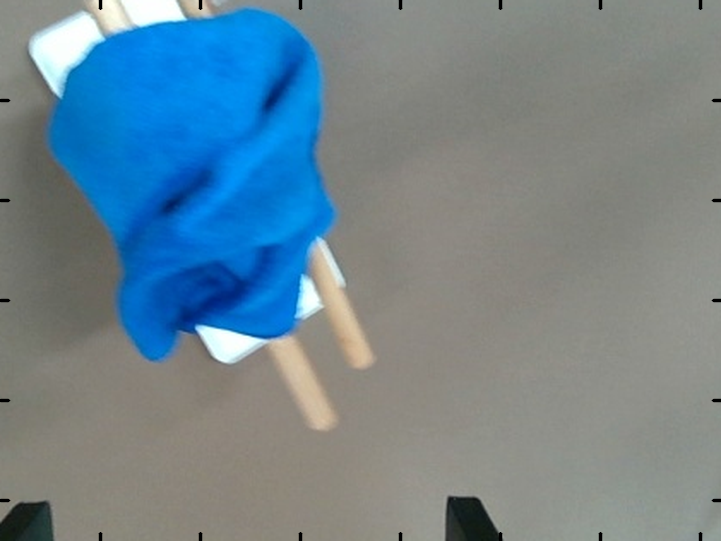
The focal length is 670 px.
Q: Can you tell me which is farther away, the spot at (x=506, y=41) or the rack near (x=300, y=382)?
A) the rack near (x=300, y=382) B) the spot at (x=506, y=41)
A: B) the spot at (x=506, y=41)
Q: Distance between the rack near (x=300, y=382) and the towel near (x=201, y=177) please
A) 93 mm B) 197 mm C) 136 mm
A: C) 136 mm
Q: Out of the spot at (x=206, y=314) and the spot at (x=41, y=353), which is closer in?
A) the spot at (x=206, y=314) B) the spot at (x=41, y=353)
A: A) the spot at (x=206, y=314)
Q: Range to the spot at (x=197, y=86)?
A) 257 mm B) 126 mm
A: A) 257 mm
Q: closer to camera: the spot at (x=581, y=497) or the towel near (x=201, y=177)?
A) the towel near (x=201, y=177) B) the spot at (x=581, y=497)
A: A) the towel near (x=201, y=177)
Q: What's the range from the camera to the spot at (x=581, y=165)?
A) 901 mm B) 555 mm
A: B) 555 mm
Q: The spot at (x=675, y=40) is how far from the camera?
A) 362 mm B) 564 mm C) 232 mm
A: B) 564 mm
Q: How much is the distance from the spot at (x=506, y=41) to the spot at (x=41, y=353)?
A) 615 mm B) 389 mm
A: B) 389 mm
